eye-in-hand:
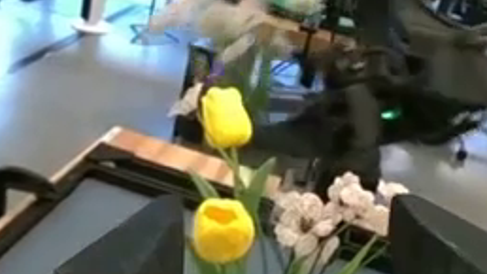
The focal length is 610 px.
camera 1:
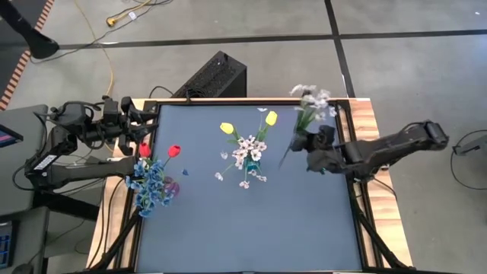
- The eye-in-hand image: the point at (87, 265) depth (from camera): 7.7 cm
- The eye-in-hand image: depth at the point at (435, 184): 322.2 cm
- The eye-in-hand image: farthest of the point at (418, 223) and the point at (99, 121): The point at (99, 121)
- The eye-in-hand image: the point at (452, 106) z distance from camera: 58.3 cm
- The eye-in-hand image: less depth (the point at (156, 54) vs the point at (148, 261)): The point at (148, 261)
